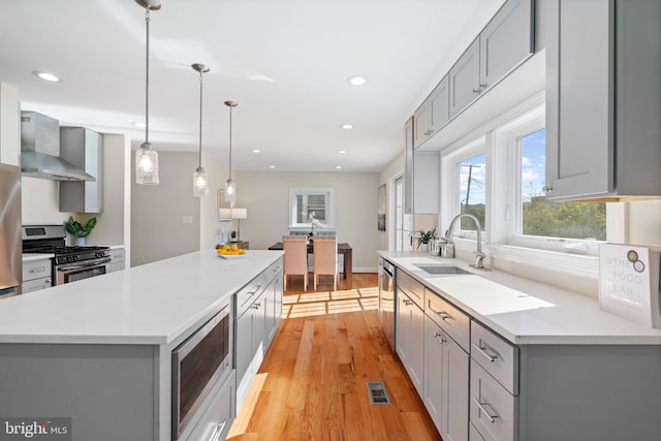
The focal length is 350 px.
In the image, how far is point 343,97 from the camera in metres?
3.20

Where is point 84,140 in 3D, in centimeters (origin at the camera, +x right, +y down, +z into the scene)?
(-308, -99, 436)

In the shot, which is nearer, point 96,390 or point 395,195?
point 96,390

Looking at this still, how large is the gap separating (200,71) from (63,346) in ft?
7.06

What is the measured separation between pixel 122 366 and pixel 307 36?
1955 mm

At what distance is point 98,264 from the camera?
414 centimetres

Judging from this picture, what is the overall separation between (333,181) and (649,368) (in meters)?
7.17

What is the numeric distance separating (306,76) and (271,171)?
5.46m

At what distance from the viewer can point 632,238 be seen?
1.38 meters

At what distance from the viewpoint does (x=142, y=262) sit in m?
6.15

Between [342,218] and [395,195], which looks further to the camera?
[342,218]

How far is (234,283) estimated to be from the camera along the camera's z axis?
6.42 feet

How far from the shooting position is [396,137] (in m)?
4.74

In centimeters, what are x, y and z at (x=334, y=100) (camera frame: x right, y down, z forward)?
(3, -113, 329)

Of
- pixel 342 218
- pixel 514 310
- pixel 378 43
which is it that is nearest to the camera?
pixel 514 310

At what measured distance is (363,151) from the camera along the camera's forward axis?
5691 mm

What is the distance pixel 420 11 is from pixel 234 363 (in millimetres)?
2174

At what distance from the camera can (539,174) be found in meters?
2.26

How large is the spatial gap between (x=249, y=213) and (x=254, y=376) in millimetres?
5759

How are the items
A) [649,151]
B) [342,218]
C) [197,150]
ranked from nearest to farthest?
[649,151]
[197,150]
[342,218]

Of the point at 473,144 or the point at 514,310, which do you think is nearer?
the point at 514,310

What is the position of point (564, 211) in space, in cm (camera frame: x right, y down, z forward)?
(135, -5, 202)

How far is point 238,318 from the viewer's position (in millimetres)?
2006
